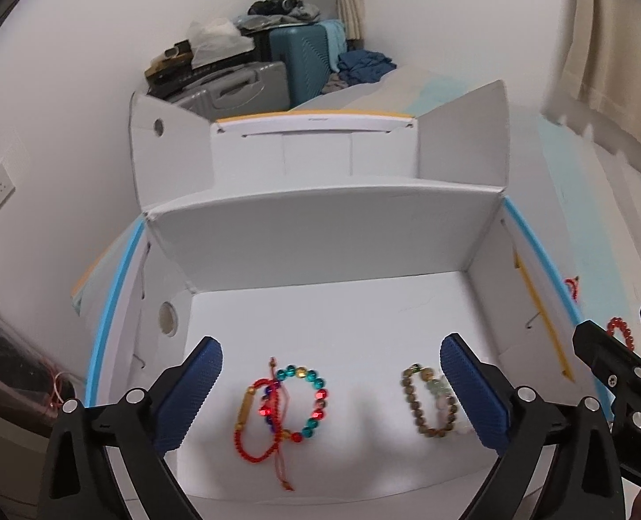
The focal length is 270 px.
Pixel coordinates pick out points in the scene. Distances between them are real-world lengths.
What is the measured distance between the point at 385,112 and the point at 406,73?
0.713 meters

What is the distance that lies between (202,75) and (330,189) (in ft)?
2.188

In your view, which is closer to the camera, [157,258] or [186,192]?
[157,258]

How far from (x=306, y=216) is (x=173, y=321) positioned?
0.166 meters

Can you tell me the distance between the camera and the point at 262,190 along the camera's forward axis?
20.5cm

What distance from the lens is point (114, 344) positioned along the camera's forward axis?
0.456 feet

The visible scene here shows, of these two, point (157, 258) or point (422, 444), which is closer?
point (422, 444)

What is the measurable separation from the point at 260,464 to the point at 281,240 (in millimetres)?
200

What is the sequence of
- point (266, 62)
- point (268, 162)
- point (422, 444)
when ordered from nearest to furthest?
point (422, 444) < point (268, 162) < point (266, 62)

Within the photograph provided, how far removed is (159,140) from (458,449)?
1.349 ft

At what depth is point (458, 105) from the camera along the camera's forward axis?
0.272 metres

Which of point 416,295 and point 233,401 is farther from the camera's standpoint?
point 416,295

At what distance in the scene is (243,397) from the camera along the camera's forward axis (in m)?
0.215

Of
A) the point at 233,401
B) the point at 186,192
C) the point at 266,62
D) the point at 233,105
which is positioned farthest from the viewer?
the point at 266,62

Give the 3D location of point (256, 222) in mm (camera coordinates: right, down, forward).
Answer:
(-54, -31, 223)

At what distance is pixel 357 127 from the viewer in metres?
0.397

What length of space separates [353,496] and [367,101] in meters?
0.889

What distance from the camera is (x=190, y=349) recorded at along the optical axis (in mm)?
244

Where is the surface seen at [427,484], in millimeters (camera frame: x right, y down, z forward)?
(88, 189, 156)

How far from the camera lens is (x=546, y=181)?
0.457 m

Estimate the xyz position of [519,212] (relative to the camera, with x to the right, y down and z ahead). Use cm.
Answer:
(17.8, -4.4, 19.4)

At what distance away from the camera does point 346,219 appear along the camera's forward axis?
0.229 m

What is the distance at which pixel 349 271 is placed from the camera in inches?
11.03
